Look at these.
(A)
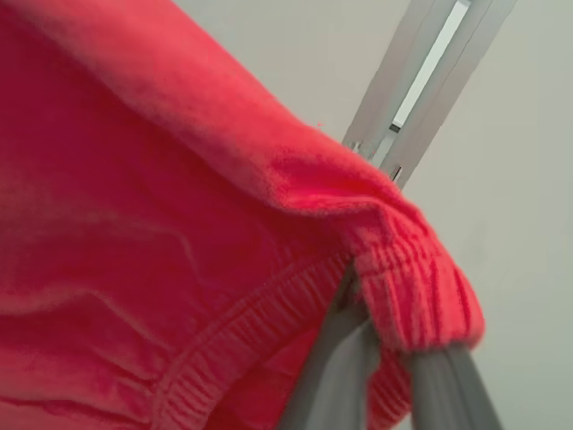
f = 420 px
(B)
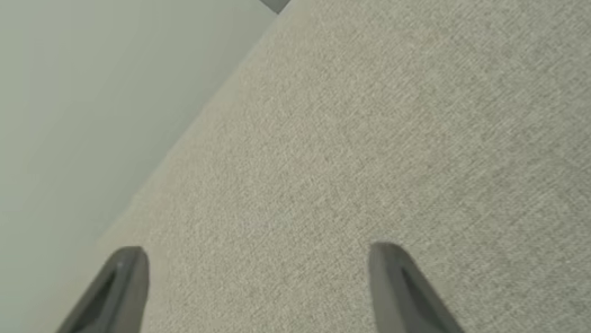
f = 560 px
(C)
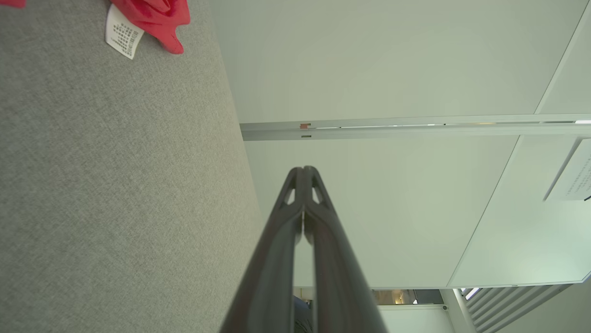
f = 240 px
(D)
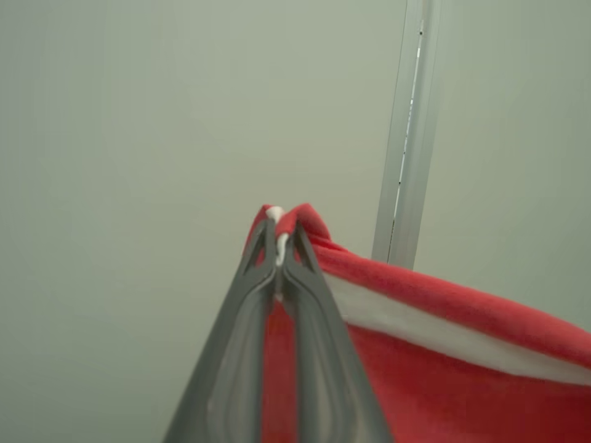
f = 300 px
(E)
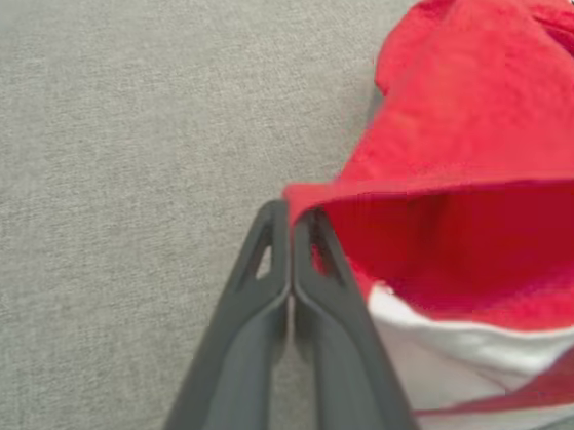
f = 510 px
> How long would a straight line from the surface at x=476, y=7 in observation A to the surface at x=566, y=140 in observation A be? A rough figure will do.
15 cm.
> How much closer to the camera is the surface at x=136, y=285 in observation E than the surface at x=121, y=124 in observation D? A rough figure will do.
20 cm.
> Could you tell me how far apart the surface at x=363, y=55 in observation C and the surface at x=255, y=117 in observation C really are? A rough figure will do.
38 cm.
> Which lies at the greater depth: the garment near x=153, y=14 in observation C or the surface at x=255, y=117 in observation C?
The surface at x=255, y=117 in observation C.
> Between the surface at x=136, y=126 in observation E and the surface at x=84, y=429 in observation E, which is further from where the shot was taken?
The surface at x=136, y=126 in observation E.
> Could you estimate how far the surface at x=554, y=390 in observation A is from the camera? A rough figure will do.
45 cm.
